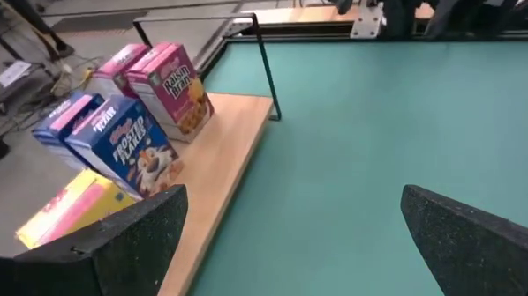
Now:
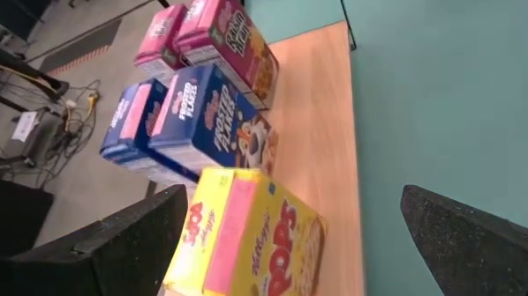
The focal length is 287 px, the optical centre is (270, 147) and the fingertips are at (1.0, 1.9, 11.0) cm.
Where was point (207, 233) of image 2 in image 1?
[59, 210]
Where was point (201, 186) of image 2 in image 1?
[75, 179]
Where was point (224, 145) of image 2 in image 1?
[122, 159]
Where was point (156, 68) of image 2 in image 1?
[109, 84]
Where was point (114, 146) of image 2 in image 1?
[43, 131]
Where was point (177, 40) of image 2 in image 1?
[128, 71]
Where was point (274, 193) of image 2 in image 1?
[120, 200]
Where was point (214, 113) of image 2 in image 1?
[123, 134]
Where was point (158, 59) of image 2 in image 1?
[110, 79]
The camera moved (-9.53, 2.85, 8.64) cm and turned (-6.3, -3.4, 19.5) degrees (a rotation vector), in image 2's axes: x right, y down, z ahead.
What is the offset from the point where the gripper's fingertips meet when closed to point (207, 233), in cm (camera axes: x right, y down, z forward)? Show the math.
Same point in image 1: (59, 210)
Lens distortion: small
With the camera's turn undone = (59, 210) rotated by (6.3, 3.4, -19.5) degrees = (115, 236)
Parallax in x = 115 - 207 = -92 px
Pixels from centre = 115 - 270 = -155 px
Depth = (focal length × move right - pixels from centre × move ahead) / parallax = (287 × (-9.53) - (-155) × 8.64) / (-92) = (-2735.11 - (-1339.2)) / (-92) = -1395.91 / (-92) = 15.2 cm
Right of the camera = (x - centre x) × depth / focal length = (207 - 270) × 15.2 / 287 = -3.3 cm
Down from the camera = (y - centre y) × depth / focal length = (233 - 147) × 15.2 / 287 = 4.6 cm
Offset = (right, down, depth) - fingertips = (-3.3, 4.6, 15.2) - (1.0, 1.9, 11.0) = (-4.3, 2.7, 4.2) cm
Between the fingers? no
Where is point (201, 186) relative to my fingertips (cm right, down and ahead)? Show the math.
Same point in image 1: (75, 179)
Lens distortion: small
With the camera's turn undone = (75, 179) rotated by (6.3, 3.4, -19.5) degrees = (117, 204)
Parallax in x = 117 - 201 = -84 px
Pixels from centre = 117 - 270 = -153 px
Depth = (focal length × move right - pixels from centre × move ahead) / parallax = (287 × (-9.53) - (-153) × 8.64) / (-84) = (-2735.11 - (-1321.92)) / (-84) = -1413.19 / (-84) = 16.8 cm
Right of the camera = (x - centre x) × depth / focal length = (201 - 270) × 16.8 / 287 = -4.0 cm
Down from the camera = (y - centre y) × depth / focal length = (186 - 147) × 16.8 / 287 = 2.3 cm
Offset = (right, down, depth) - fingertips = (-4.0, 2.3, 16.8) - (1.0, 1.9, 11.0) = (-5.0, 0.4, 5.8) cm
Between the fingers? no
